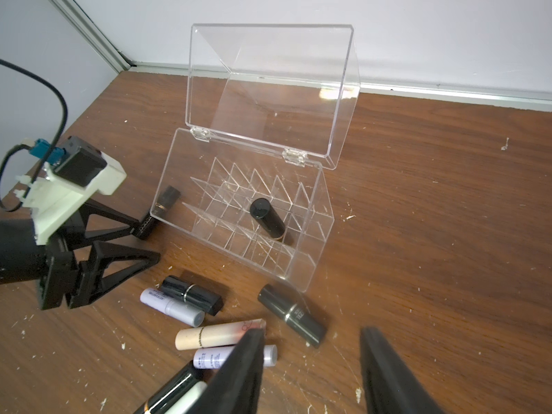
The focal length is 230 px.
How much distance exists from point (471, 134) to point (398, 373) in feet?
1.081

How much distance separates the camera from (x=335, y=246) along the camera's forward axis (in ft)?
0.862

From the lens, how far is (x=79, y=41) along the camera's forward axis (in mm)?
585

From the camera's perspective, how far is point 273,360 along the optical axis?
22.5 centimetres

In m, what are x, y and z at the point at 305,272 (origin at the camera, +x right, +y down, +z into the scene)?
(0.034, 0.067, 0.251)

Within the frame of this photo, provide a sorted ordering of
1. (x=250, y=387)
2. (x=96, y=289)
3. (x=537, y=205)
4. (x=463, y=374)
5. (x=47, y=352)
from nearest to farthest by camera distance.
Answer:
(x=250, y=387), (x=463, y=374), (x=537, y=205), (x=96, y=289), (x=47, y=352)

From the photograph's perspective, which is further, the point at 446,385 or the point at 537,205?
the point at 537,205

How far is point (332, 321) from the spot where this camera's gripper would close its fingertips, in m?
0.155

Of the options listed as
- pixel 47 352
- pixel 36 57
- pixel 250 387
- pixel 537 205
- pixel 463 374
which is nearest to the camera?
pixel 250 387

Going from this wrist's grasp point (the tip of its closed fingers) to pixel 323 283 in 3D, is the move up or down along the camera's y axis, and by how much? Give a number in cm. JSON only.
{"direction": "down", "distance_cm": 2.7}

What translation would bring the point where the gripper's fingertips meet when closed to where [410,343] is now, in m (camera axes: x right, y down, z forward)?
(0.113, 0.067, 0.107)

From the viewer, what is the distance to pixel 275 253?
0.277 m

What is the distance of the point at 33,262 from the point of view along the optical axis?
24.5cm

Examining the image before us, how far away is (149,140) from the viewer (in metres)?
0.480

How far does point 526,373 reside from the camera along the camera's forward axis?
16.6cm

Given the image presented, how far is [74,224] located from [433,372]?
379 millimetres

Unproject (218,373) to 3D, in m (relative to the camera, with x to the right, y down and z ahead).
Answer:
(-0.017, 0.046, 0.071)

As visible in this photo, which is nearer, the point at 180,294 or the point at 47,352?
the point at 180,294

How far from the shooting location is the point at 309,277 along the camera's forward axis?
254 mm

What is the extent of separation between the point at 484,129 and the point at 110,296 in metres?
0.534

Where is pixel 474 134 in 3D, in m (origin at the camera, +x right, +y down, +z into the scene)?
(0.257, -0.087, 0.272)

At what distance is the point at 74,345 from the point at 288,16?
1.667 ft

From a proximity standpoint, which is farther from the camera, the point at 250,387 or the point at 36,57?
the point at 36,57

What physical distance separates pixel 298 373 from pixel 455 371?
0.454 feet

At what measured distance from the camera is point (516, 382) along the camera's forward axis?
166 mm

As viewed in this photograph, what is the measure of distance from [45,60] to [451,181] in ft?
2.653

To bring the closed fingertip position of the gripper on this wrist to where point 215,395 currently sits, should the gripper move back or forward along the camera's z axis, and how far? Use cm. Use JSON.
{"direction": "back", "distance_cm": 3.2}
